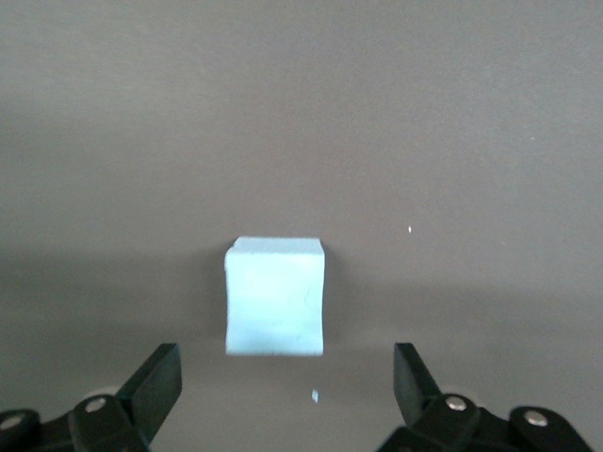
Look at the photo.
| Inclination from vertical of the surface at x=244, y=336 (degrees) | 86 |
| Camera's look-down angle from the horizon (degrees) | 81 |
